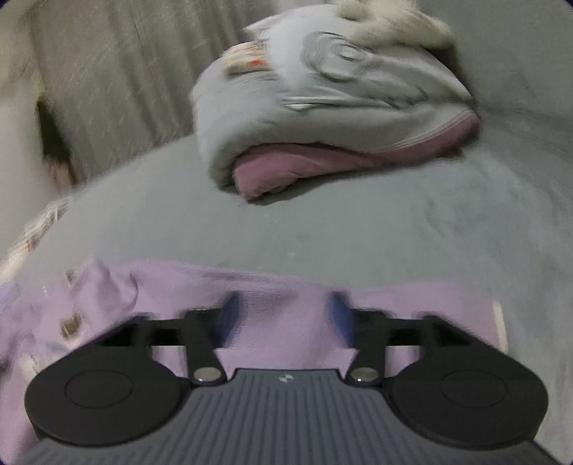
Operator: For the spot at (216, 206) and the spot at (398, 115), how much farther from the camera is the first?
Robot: approximately 0.103 m
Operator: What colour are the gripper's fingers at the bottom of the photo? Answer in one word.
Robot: Black
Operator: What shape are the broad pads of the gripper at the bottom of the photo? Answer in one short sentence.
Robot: They are rounded, like ovals.
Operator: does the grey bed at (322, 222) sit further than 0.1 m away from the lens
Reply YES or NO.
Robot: YES
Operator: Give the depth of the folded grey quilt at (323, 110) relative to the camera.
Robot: approximately 0.393 m
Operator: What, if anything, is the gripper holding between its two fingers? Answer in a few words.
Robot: Nothing, it's open
